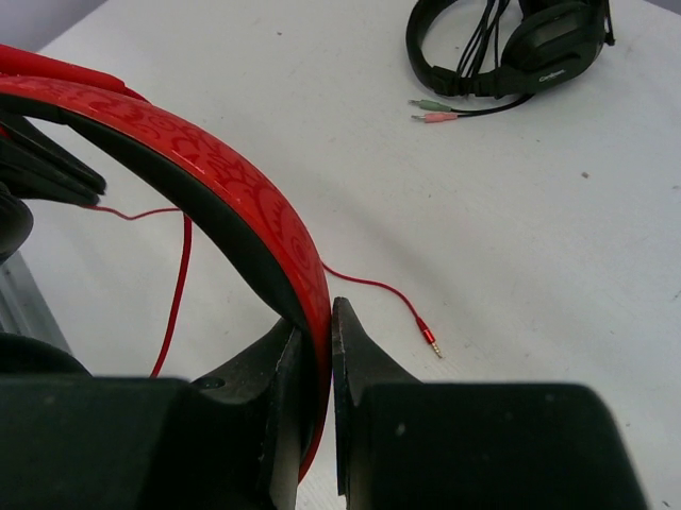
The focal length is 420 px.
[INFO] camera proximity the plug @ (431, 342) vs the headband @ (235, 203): The headband.
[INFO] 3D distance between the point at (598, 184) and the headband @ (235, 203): 39.0 cm.
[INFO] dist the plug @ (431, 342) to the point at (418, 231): 10.7 cm.
